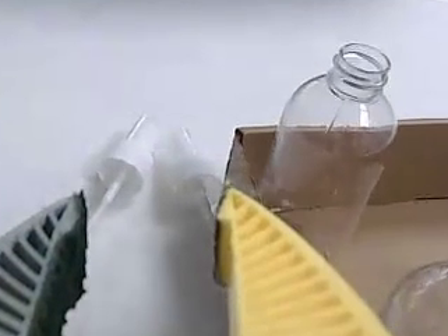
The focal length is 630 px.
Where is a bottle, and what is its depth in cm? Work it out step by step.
Location: (338, 120)
Endpoints: (278, 125), (381, 163)
Span in pixels = √((381 − 278)² + (163 − 125)²) = 110 px
Real span ≈ 4.3 cm
Depth = focal length × real span / span in pixels = 630 × 4.3 / 110 = 24.6 cm
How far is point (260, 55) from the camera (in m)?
0.450
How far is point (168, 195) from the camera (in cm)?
33.3
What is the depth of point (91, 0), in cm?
49.4
